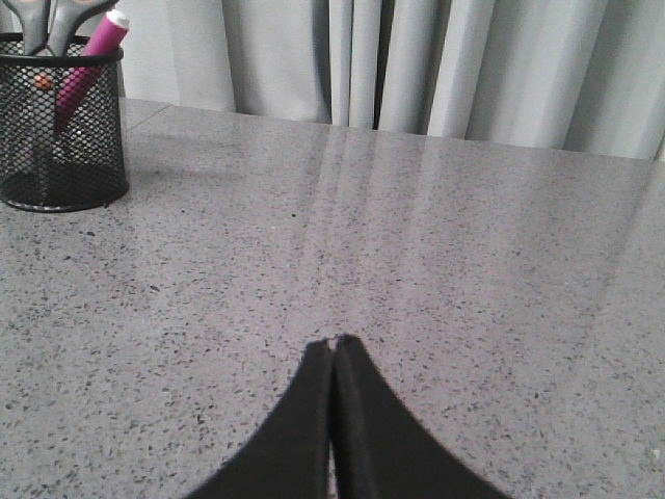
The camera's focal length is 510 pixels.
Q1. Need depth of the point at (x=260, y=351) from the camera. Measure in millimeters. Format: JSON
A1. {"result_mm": 231}

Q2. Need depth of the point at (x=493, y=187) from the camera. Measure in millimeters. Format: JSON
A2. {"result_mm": 449}

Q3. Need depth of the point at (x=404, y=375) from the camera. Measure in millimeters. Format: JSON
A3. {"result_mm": 226}

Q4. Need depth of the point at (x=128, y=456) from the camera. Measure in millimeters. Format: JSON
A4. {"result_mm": 178}

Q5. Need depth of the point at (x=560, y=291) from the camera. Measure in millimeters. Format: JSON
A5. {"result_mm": 301}

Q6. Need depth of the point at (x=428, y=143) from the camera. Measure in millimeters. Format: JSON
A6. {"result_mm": 554}

